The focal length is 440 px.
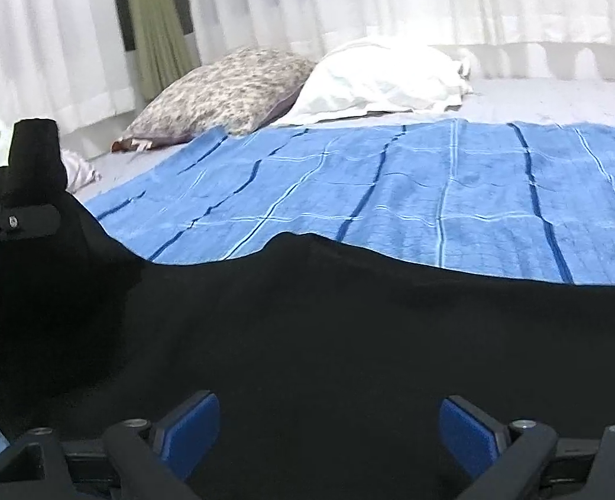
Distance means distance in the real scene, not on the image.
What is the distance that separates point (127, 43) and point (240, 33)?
0.523m

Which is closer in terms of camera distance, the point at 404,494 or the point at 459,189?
the point at 404,494

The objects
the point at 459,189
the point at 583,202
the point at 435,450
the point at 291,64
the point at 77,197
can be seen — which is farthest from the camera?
the point at 291,64

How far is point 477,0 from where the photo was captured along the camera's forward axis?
133.0cm

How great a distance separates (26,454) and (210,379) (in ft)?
0.544

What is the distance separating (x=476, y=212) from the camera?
41.8cm

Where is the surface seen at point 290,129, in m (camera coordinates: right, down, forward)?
(-0.038, -0.261, 0.935)

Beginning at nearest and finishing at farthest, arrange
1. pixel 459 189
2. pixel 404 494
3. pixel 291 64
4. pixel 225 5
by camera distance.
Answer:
pixel 404 494, pixel 459 189, pixel 291 64, pixel 225 5

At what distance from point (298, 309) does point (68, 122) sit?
160.4cm

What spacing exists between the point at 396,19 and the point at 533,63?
54.8cm

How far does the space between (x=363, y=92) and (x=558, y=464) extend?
42.58 inches

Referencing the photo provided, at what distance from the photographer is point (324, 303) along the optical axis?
0.979ft

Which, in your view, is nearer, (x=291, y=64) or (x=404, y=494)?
(x=404, y=494)

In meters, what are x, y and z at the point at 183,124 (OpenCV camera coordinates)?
(-0.352, -0.358, 1.187)

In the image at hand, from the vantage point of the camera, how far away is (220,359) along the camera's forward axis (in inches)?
10.01

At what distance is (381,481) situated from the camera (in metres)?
0.159

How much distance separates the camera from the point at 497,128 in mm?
650

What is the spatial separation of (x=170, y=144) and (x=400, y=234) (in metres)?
1.029

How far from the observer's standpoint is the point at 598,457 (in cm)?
6.5

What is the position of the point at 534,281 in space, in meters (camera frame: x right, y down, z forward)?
(0.157, 0.019, 0.277)

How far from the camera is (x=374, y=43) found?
111.5 centimetres

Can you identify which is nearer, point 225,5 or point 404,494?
point 404,494

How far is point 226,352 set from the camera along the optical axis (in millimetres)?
263
